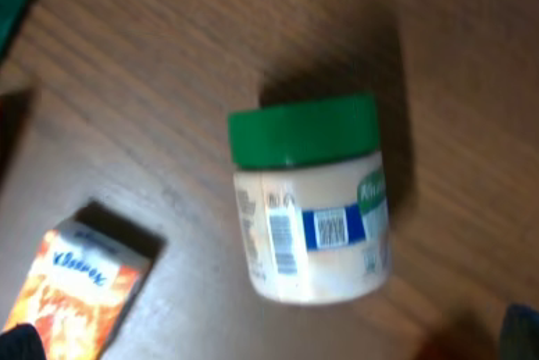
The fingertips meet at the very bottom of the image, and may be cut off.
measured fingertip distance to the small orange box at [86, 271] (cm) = 16
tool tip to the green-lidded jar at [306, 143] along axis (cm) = 10
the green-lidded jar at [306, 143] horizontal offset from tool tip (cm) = right: 2
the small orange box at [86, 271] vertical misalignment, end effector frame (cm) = down: 6
